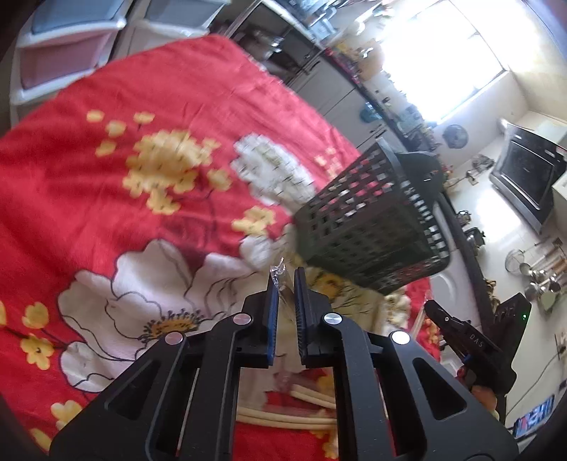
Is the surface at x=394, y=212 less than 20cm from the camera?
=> yes
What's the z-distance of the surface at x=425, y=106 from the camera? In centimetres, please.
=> I'd say 177.2cm.
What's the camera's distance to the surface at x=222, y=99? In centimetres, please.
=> I'd say 25.0cm.
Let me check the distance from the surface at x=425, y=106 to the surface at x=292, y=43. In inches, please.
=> Straight line: 61.5in.
